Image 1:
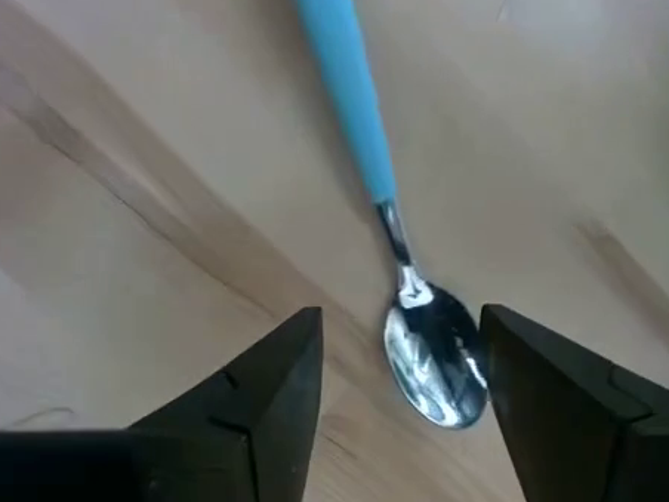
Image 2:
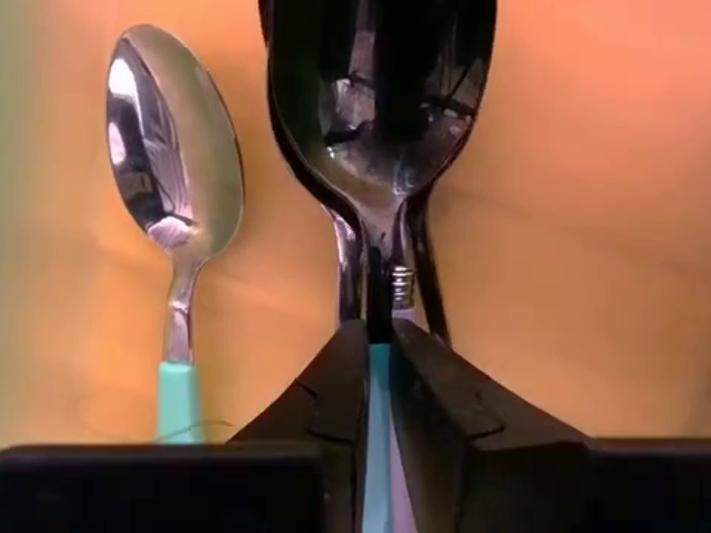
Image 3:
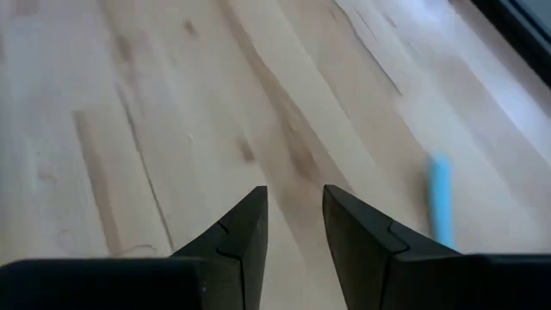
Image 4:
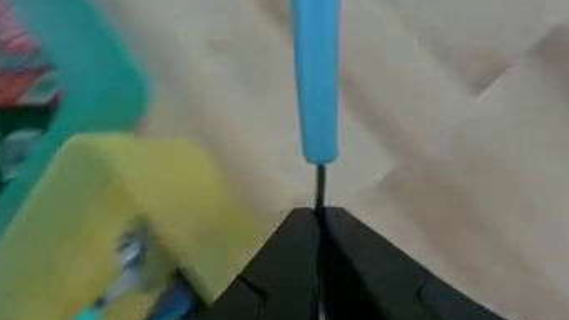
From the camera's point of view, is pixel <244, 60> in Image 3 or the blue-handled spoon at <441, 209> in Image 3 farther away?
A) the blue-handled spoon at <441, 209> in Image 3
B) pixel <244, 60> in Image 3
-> B
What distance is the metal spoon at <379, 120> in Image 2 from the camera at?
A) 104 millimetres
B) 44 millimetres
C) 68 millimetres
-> A
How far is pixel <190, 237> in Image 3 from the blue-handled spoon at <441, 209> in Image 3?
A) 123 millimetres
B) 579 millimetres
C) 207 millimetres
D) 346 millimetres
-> C
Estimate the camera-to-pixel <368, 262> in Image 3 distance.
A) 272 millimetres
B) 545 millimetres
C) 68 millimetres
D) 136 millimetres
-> C
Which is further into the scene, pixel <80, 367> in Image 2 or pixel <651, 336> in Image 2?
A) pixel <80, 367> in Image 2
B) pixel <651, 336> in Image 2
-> A
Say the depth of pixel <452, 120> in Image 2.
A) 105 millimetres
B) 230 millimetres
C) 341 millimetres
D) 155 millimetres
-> A
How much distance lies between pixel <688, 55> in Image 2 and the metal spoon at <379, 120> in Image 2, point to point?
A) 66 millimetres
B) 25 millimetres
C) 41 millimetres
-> A
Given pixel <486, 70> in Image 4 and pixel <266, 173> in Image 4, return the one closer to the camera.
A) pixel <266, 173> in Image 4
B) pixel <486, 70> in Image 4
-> B
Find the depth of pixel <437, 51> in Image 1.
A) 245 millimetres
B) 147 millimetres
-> B
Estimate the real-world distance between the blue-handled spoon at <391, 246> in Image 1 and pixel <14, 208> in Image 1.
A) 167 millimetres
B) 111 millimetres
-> B
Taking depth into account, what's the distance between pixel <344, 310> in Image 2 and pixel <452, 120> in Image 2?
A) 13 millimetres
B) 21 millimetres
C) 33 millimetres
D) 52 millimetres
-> D
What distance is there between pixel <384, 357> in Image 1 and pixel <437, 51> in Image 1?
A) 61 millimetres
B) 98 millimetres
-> B
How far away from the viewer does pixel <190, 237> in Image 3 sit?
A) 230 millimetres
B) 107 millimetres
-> A
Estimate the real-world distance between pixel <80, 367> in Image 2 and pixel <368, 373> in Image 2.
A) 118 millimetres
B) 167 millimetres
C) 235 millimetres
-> A
